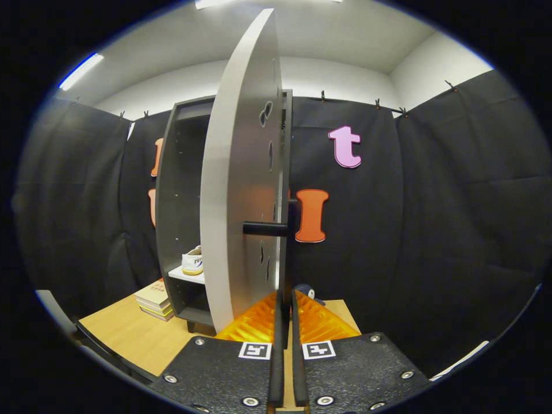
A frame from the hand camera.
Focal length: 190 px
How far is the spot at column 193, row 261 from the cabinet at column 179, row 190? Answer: ~26.9 cm
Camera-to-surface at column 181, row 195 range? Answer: ~58.0 cm
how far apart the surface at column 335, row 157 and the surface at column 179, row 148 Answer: ~69.6 cm
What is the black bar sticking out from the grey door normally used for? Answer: Pulling the door open or closed
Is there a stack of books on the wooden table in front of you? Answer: Yes, there is a stack of books on the table.
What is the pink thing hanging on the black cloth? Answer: It is a letter t.
